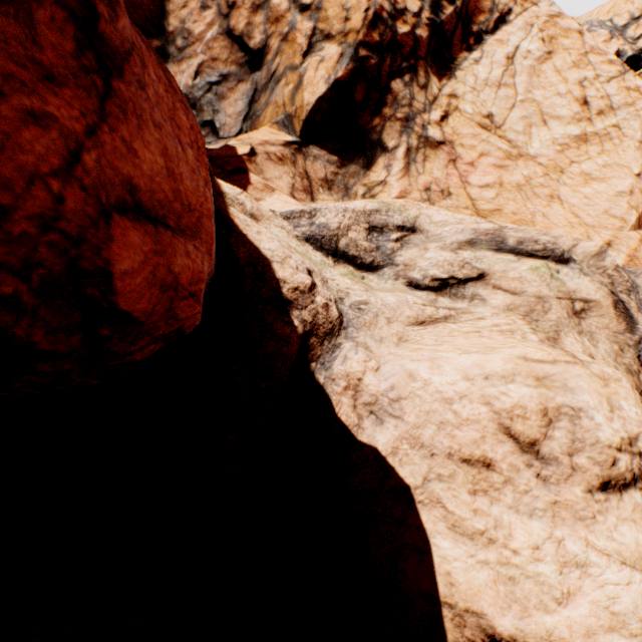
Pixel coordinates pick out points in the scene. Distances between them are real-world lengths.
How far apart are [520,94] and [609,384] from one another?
15714mm

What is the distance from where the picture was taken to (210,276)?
3383 mm

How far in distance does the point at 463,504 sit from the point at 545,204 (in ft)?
40.1

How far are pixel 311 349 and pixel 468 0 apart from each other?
59.2 ft

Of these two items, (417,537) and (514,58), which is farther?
(514,58)

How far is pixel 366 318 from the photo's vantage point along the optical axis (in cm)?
502

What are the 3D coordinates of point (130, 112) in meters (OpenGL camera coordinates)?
(-1.43, 1.56, -2.41)

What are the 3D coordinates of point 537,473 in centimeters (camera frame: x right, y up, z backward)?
(207, -146, -307)

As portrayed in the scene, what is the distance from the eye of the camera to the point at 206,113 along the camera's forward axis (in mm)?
13773

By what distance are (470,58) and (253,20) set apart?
9.29 metres

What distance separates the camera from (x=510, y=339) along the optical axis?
12.8 feet

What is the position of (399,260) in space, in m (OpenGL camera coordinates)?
(1.40, 1.08, -5.71)

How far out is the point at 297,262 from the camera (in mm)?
5152

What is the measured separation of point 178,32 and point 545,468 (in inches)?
771

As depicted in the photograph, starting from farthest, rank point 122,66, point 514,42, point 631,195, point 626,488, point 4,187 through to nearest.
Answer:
1. point 514,42
2. point 631,195
3. point 626,488
4. point 122,66
5. point 4,187

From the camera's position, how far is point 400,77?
12062mm

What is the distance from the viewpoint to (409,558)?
339 centimetres

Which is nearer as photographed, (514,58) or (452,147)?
(452,147)

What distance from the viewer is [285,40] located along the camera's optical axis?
12297 mm

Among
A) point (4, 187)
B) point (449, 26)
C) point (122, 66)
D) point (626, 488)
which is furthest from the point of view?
point (449, 26)

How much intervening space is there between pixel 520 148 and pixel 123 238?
15.7 m

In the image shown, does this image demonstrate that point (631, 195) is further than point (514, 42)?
No

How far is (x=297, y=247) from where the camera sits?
19.3 ft
